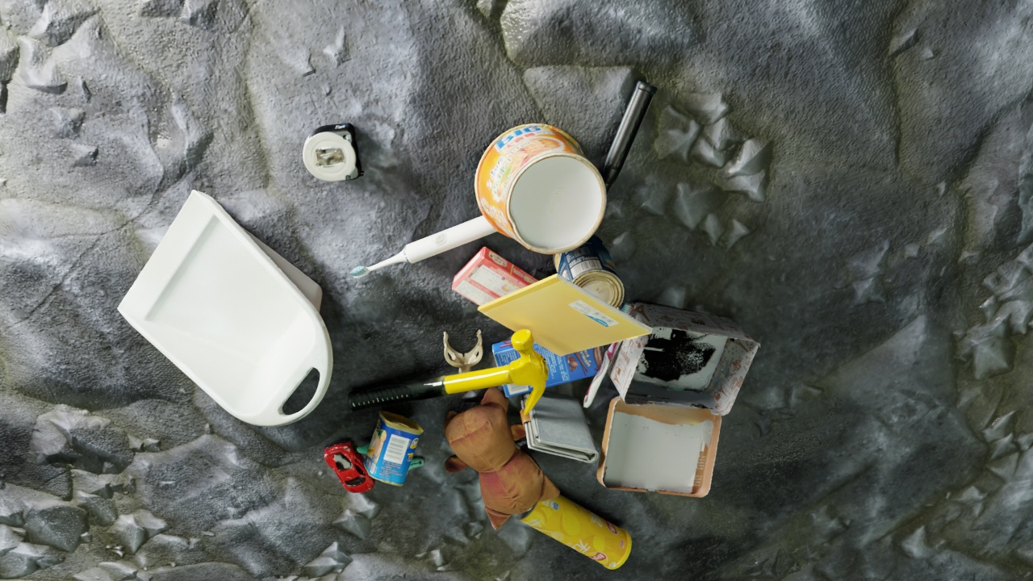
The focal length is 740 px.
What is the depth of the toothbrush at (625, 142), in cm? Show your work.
Edge pixels: (649, 83), (604, 185)
Physical span across the view ≈ 13.8 cm
Span in the image = sqrt((649 - 604)^2 + (185 - 83)^2) = 111 px
Distance from the camera = focal length * physical span / span in the image = 740 * 13.8 / 111 = 92.0 cm
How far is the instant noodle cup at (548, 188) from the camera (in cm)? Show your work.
Edge pixels: (474, 188), (606, 188)
Physical span across the view ≈ 15.9 cm
Span in the image = 606 - 474 = 132 px
Distance from the camera = focal length * physical span / span in the image = 740 * 15.9 / 132 = 89.1 cm
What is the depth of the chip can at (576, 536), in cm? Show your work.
Edge pixels: (535, 505), (629, 556)
Physical span across the view ≈ 17.8 cm
Span in the image = sqrt((629 - 535)^2 + (556 - 505)^2) = 107 px
Distance from the camera = focal length * physical span / span in the image = 740 * 17.8 / 107 = 123.1 cm
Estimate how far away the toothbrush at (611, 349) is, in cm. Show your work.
Edge pixels: (630, 304), (586, 408)
Physical span across the view ≈ 16.3 cm
Span in the image = sqrt((630 - 586)^2 + (408 - 304)^2) = 113 px
Distance from the camera = focal length * physical span / span in the image = 740 * 16.3 / 113 = 106.7 cm
